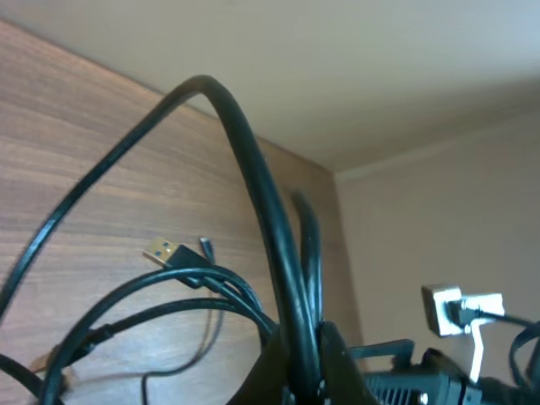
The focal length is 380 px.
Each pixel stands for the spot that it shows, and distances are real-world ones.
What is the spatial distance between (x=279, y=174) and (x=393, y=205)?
349mm

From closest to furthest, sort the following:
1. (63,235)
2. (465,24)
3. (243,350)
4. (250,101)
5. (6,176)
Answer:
(6,176) → (63,235) → (465,24) → (243,350) → (250,101)

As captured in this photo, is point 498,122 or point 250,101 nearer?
point 250,101

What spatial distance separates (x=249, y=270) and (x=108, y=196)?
27.4cm

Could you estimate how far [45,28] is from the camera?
1.499 ft

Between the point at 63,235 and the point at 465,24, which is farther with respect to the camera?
the point at 465,24

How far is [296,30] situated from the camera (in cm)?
49.4

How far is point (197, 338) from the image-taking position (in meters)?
0.54

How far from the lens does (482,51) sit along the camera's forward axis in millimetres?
572

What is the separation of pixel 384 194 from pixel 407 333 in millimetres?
364

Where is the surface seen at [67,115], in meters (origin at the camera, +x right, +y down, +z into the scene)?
(-0.237, -0.103, 0.469)

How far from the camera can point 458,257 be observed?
2.848ft

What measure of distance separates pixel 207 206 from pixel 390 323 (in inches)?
23.67

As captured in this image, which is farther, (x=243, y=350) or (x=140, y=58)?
(x=243, y=350)

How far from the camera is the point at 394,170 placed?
0.99 m

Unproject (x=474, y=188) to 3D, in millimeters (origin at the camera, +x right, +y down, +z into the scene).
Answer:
(501, -36, 869)

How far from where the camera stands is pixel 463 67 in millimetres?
615

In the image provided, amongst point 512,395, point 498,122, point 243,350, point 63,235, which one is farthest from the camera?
point 498,122

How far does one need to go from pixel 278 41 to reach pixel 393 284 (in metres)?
0.69

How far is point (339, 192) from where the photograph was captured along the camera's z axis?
1.07 meters

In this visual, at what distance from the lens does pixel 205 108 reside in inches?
26.22

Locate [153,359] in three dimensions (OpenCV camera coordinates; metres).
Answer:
(-0.142, 0.192, 0.473)

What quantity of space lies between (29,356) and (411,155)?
88.2cm
